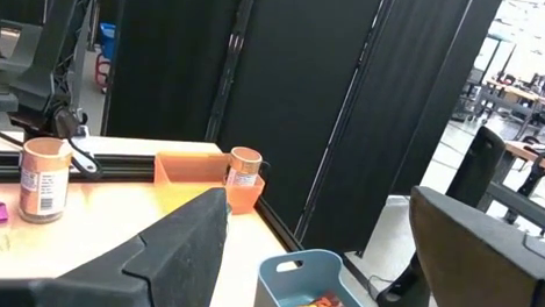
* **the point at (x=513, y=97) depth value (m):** 3.95
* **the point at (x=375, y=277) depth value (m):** 2.11
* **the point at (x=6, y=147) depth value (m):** 0.67
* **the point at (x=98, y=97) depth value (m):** 2.95
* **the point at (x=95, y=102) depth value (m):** 2.84
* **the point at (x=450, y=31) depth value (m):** 1.76
